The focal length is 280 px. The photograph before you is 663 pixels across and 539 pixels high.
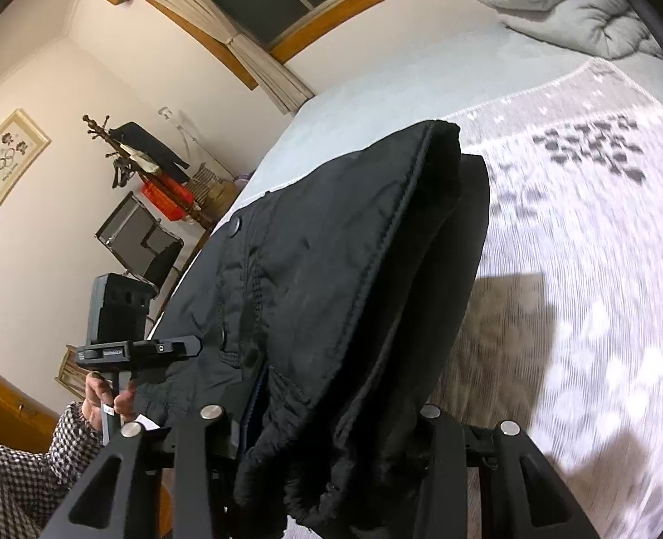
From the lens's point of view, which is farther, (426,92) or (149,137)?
(149,137)

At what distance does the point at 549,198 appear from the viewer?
0.214m

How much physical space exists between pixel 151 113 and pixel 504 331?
9.612ft

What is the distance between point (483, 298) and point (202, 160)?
2791 millimetres

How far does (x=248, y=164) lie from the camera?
2.586 metres

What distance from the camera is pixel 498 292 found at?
0.201m

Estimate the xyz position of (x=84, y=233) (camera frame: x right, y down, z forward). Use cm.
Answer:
(-190.6, -32.1, 149.8)

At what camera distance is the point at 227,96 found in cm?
193.1

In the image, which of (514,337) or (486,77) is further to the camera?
(486,77)

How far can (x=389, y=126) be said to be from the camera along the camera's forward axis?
576 millimetres

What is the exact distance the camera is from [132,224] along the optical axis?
4.763 ft

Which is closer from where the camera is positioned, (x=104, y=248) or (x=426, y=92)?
(x=426, y=92)

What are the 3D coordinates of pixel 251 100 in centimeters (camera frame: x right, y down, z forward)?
(-65.8, -144.0, 196.0)

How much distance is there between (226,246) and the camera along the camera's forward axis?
20.4 centimetres

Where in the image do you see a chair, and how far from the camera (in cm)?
(143, 246), 157.7 cm

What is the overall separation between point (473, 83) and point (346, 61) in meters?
1.460

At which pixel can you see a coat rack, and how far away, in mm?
(125,159), 1571 mm

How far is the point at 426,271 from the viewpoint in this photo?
0.092 m

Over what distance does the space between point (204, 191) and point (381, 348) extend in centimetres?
259.6
